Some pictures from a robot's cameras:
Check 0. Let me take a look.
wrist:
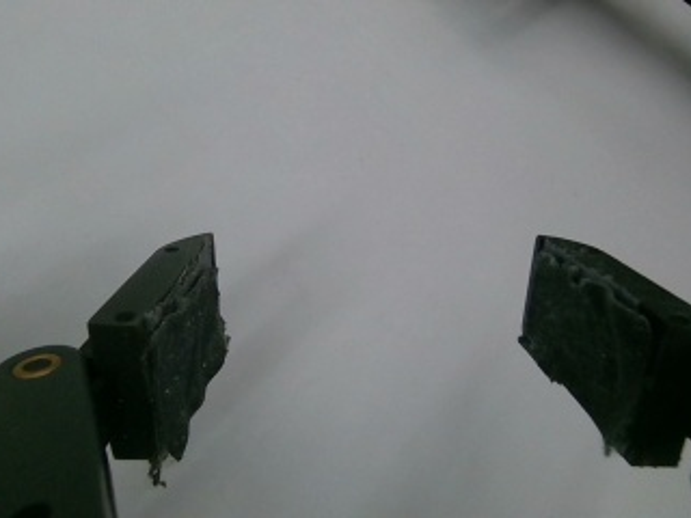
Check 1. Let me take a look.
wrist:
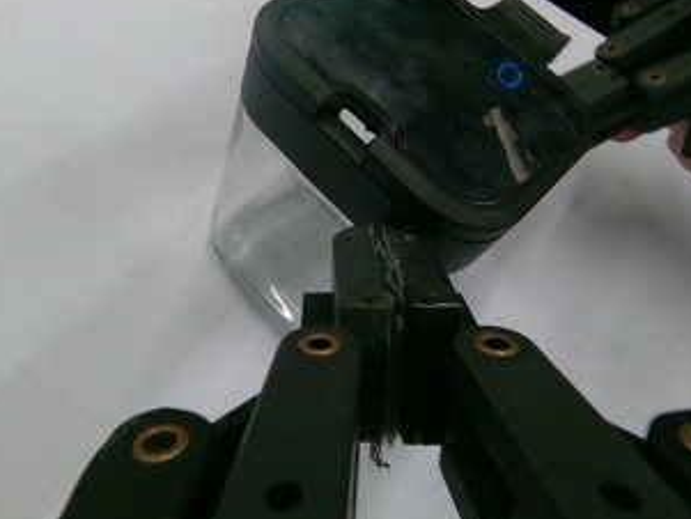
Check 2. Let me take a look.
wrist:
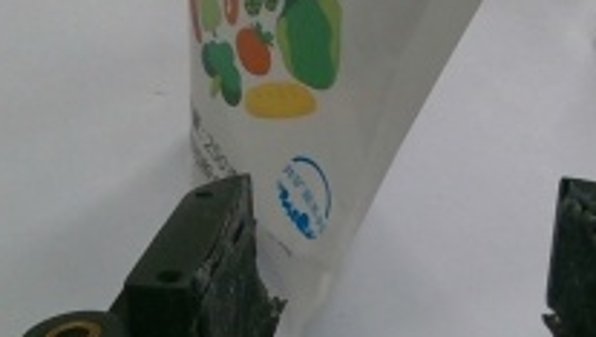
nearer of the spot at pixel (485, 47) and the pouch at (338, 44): The pouch at (338, 44)
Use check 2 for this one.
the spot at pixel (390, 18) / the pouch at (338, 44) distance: 2.2 cm
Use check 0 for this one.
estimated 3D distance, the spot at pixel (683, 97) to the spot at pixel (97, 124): 35.3 cm
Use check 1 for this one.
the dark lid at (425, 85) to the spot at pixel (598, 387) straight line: 14.9 cm
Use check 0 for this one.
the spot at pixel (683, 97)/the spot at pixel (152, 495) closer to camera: The spot at pixel (152, 495)
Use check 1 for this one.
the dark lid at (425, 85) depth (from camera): 11.8 cm
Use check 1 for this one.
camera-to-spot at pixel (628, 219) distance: 27.2 cm
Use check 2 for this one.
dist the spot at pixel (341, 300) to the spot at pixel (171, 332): 10.2 cm
